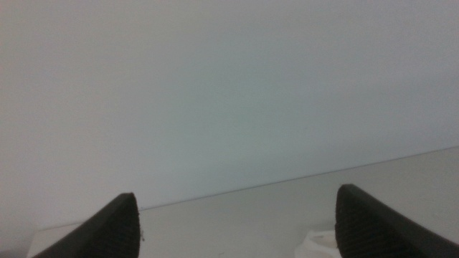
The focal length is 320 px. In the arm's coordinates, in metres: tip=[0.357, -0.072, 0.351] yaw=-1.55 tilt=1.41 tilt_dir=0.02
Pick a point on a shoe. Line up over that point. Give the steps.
Shoe: pixel (315, 246)
Where the gripper would land: below the image
Offset right in the image ≈ 0.100 m
Offset up in the image ≈ 0.227 m
Image right, in the arm's axes = (cos(yaw), sin(yaw)) = (cos(-1.55), sin(-1.55)) = (0.021, -1.000)
Image up, in the arm's axes = (-sin(yaw), cos(yaw)) = (1.000, 0.021)
Move = offset right · image right + offset up · image up = 0.100 · (0.021, -1.000) + 0.227 · (1.000, 0.021) = (0.229, -0.095) m
Target = tip + move = (0.357, -0.072) + (0.229, -0.095) = (0.586, -0.167) m
Length of the move = √(0.229² + (-0.095)²) = 0.248 m
Lined up before the move (within 0.02 m)? 0.248 ≥ 0.02, so no
